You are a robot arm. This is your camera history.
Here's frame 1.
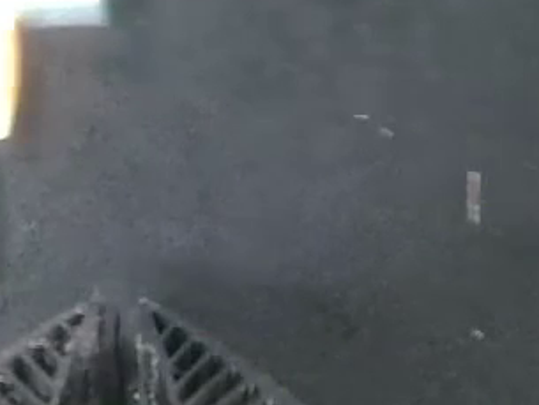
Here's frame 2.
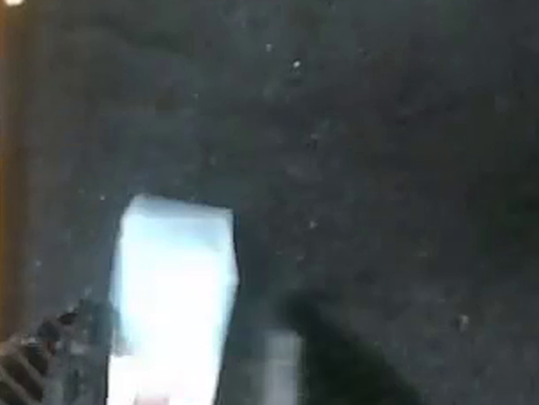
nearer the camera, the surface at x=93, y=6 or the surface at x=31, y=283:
the surface at x=93, y=6
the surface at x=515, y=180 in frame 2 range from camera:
12.6 cm
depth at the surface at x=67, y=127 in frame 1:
13.6 cm
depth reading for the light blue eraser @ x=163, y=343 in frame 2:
12.2 cm
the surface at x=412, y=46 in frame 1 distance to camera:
14.6 cm
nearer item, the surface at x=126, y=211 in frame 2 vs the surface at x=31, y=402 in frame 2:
the surface at x=31, y=402 in frame 2
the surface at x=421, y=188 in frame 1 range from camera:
14.3 cm
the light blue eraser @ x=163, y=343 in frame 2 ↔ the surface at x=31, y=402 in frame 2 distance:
2.5 cm
